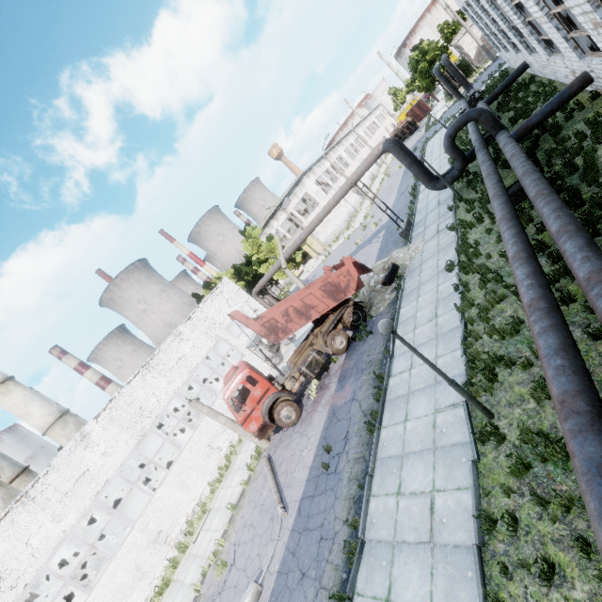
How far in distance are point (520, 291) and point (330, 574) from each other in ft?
27.0

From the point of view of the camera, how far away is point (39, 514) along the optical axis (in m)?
13.9

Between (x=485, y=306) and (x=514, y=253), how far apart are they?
1.80m

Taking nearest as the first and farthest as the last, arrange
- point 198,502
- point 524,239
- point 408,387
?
point 524,239, point 408,387, point 198,502

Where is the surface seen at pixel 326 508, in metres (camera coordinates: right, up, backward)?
(0.78, -6.27, -9.10)

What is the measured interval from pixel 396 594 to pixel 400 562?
53 centimetres

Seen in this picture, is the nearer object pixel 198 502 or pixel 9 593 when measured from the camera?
pixel 9 593

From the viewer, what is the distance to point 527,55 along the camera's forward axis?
18359mm

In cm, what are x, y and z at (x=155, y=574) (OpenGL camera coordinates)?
(-725, -1362, -1501)

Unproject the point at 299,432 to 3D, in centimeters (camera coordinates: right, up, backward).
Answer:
(-6, -602, -1382)

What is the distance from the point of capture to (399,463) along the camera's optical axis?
26.3 ft

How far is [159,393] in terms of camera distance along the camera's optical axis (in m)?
19.2

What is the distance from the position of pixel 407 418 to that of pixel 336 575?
424cm

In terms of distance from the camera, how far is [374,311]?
1584cm

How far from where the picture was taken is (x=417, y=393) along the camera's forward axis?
9.24 m

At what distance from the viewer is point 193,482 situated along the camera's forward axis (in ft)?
58.5

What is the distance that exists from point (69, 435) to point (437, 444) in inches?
1430

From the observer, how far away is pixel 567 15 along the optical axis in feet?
36.8

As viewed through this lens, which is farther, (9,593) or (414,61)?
(414,61)

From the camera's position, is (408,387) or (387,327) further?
(408,387)

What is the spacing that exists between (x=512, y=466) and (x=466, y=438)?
144cm

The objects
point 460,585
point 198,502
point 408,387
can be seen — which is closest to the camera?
point 460,585

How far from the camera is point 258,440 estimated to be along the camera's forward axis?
15375mm
